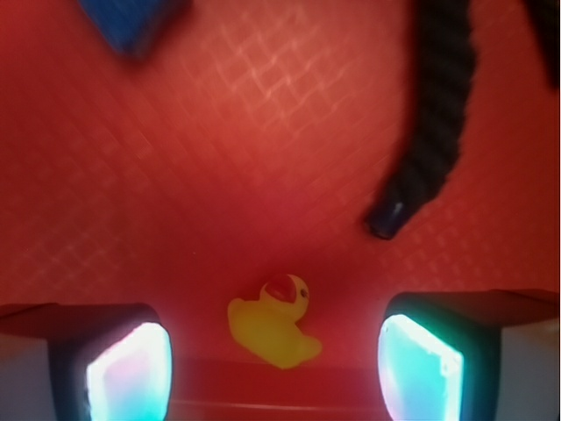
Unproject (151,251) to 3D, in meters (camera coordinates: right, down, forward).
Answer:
(-0.042, 0.013, 0.105)

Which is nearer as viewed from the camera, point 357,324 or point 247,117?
point 247,117

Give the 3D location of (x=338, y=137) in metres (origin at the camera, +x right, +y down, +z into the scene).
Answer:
(0.025, -0.027, 0.101)

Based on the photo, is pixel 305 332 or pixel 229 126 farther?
pixel 305 332

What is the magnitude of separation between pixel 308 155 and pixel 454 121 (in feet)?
0.159

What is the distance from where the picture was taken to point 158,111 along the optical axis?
0.308 feet

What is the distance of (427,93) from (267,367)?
121mm

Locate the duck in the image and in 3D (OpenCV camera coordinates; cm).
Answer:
[273, 323], at (0.2, 3.4, 9.1)

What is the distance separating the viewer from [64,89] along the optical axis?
0.090 metres

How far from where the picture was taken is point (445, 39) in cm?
8.5

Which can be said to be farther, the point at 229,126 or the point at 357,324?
the point at 357,324

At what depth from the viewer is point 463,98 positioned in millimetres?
88

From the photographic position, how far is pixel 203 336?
116 millimetres

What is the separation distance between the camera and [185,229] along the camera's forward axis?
0.342ft

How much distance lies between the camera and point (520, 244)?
0.388ft

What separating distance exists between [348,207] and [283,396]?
0.080m

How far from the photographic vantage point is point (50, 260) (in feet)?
0.336

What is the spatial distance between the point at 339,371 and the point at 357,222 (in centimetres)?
6.8
